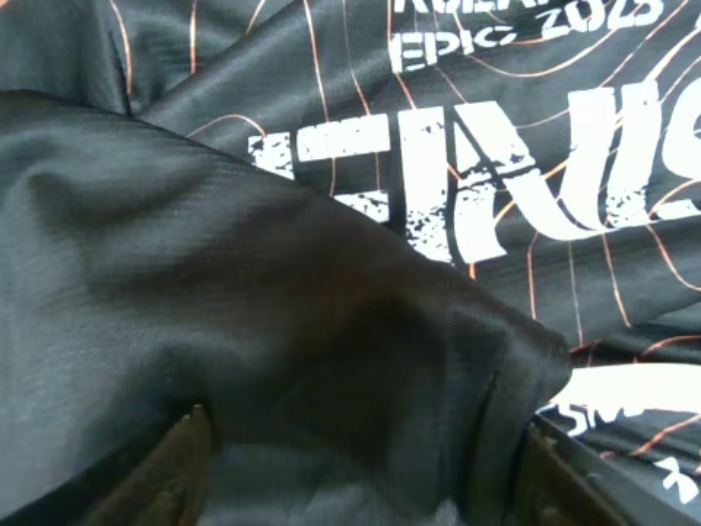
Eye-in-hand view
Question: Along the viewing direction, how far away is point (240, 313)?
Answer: 10.5 cm.

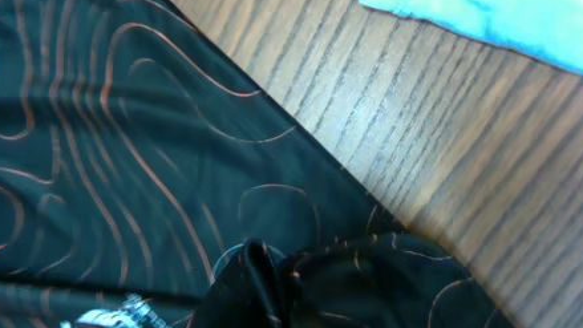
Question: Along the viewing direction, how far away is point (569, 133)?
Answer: 16.8 cm.

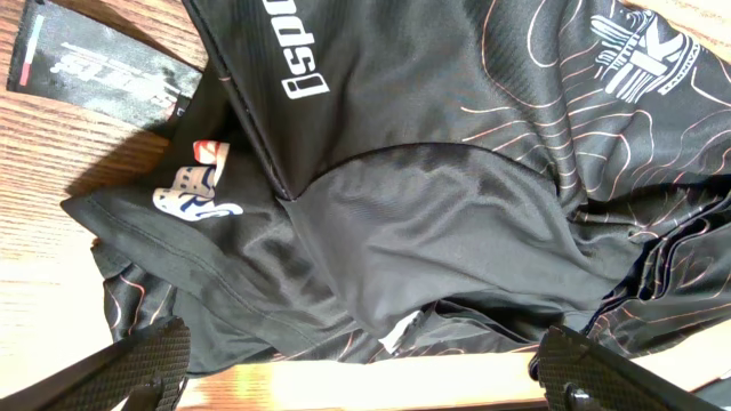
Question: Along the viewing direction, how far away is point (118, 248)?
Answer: 16.0 cm.

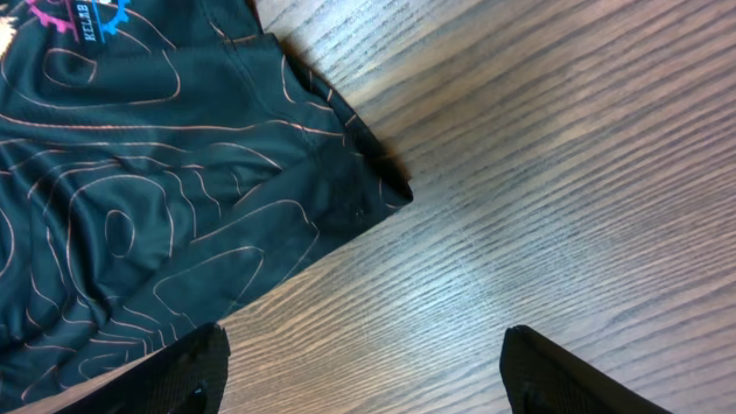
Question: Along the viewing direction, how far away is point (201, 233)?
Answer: 19.3 cm.

